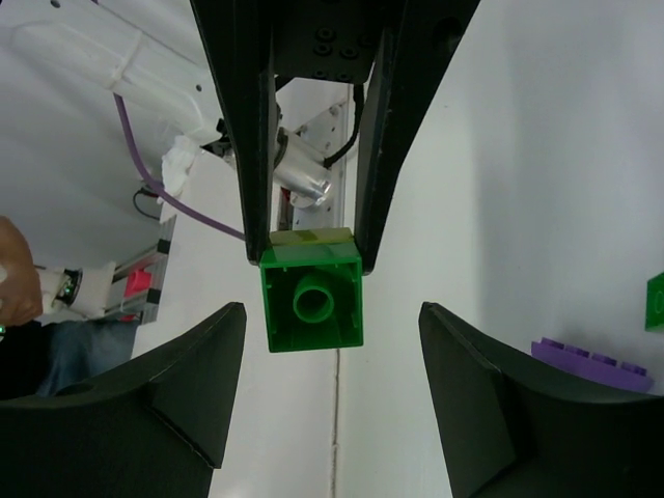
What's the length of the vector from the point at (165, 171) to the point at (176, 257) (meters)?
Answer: 0.25 meters
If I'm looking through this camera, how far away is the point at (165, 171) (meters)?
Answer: 0.95 meters
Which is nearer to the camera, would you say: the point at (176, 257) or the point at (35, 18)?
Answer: the point at (35, 18)
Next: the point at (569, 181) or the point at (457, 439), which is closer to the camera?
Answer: the point at (457, 439)
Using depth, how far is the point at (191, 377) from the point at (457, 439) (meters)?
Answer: 0.07 meters
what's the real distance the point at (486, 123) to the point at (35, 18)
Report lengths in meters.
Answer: 0.39 meters
